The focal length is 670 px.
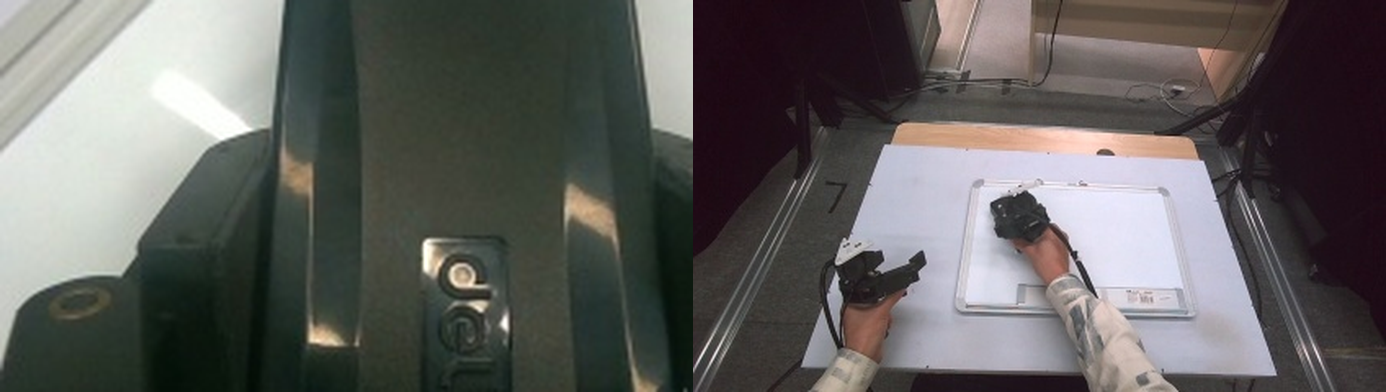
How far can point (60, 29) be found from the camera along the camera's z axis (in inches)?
5.35

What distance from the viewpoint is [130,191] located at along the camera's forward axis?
0.123 meters

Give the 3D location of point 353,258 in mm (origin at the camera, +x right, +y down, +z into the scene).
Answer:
(1, 7, 75)

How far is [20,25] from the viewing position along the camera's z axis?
14.2cm

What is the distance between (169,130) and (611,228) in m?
0.083

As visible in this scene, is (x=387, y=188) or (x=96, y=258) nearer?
(x=387, y=188)

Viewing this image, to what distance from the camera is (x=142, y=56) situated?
0.132 meters

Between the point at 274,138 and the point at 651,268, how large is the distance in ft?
0.154

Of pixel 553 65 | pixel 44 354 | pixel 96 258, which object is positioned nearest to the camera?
pixel 44 354

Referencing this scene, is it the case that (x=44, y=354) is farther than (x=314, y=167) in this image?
No

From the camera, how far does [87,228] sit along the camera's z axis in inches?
4.78

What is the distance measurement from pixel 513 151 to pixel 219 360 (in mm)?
40

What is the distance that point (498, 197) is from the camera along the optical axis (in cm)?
7.6

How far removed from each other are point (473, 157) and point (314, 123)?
20 mm

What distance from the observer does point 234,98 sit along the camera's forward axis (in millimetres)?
128

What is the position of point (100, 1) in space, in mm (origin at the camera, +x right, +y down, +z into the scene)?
(-49, -39, 137)

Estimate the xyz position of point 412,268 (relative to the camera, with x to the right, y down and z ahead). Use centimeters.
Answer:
(0.8, 0.8, 7.4)

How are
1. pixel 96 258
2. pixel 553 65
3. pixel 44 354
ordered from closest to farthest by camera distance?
pixel 44 354, pixel 553 65, pixel 96 258

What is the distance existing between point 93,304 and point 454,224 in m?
0.038

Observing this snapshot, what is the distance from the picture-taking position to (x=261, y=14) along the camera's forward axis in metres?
0.133

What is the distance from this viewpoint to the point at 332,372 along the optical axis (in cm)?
7.2

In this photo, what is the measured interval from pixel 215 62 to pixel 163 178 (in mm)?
25

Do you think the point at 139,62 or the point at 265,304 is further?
the point at 139,62
